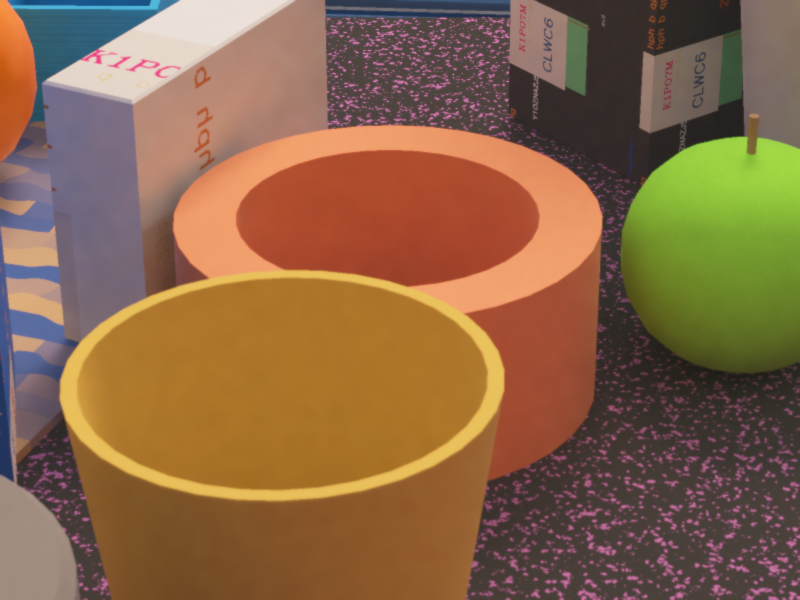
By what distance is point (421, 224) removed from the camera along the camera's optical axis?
0.592 meters

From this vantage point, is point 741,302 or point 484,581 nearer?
point 484,581

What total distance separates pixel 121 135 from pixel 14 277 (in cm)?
8.9

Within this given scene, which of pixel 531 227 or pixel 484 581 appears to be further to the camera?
pixel 531 227

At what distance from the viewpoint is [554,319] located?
52.2 cm

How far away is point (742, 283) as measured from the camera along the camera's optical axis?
0.539 meters

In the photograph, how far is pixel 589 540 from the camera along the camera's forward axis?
50.9 centimetres

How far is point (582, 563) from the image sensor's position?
0.501 meters

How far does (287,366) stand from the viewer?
1.447ft

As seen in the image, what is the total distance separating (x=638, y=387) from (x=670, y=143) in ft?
0.403

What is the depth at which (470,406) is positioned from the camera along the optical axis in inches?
16.33

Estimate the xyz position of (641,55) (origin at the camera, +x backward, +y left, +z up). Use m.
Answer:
(-0.652, -0.072, 0.073)

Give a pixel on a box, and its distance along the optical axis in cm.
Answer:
[167,135], 55.5 cm

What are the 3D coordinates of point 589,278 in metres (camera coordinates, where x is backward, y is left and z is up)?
(-0.534, -0.046, 0.005)

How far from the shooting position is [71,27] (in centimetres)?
69.2

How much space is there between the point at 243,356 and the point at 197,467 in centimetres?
2.5

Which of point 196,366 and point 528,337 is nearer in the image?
point 196,366

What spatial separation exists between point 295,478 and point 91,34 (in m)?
0.281
